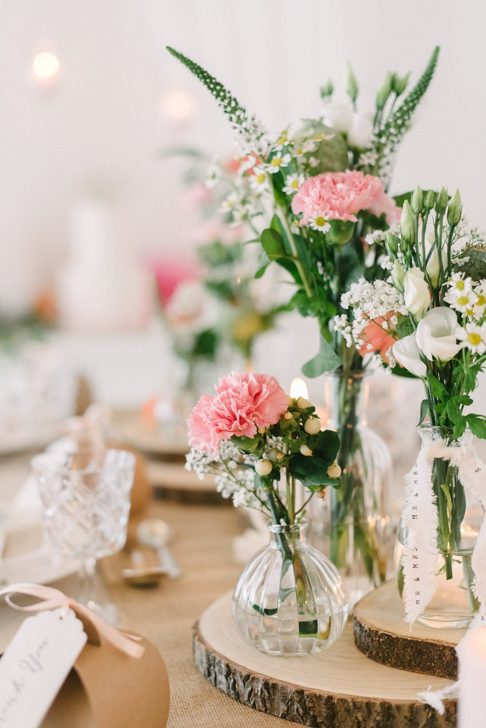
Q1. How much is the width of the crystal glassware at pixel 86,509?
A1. 7.5 cm

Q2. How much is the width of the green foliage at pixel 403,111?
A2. 1.3 cm

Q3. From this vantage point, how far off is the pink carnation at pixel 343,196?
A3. 72.2 cm

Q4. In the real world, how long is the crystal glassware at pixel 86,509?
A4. 15.3 cm

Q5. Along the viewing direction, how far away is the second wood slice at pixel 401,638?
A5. 72.1 cm

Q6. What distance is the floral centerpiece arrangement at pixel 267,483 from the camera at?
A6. 72.4 cm

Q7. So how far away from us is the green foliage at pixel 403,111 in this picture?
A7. 78.1 cm

